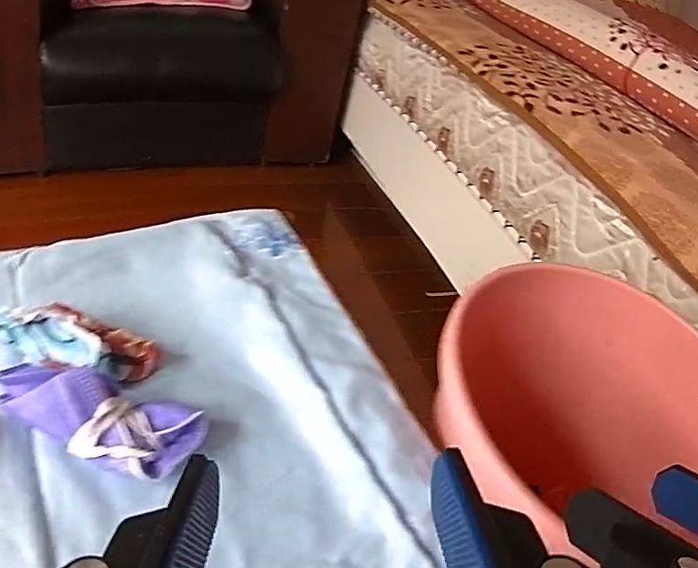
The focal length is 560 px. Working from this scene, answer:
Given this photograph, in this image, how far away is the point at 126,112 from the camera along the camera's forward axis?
1.171 metres

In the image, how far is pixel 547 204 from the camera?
2.546ft

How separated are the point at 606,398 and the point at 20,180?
1.332 meters

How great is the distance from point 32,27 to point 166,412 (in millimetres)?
1121

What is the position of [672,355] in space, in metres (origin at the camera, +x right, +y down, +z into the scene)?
(0.232, 0.047, 0.351)

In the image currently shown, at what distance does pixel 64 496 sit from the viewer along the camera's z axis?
0.681 feet

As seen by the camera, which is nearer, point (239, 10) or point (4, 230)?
point (4, 230)

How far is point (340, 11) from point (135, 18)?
478mm

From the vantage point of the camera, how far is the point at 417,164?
1.116 metres

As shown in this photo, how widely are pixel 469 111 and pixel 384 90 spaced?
344mm

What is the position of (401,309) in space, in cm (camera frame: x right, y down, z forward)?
(10.6, 5.0, 112.5)

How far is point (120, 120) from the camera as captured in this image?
117.8 centimetres

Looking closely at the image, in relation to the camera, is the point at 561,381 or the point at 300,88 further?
the point at 300,88

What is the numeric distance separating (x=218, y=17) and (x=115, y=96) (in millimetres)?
318

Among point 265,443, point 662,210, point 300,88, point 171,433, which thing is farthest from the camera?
point 300,88

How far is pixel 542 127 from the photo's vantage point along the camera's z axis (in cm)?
75.5

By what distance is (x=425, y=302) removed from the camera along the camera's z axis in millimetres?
1153

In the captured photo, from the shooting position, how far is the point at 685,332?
0.341m

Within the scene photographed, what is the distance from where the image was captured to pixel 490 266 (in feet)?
3.020

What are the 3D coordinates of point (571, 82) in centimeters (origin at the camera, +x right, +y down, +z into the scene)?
(38.1, -34.9, 86.6)

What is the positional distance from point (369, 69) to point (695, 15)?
85.92 inches

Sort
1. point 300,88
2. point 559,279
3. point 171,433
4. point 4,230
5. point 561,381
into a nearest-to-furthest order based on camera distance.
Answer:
point 171,433 < point 559,279 < point 561,381 < point 4,230 < point 300,88

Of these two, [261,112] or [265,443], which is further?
[261,112]
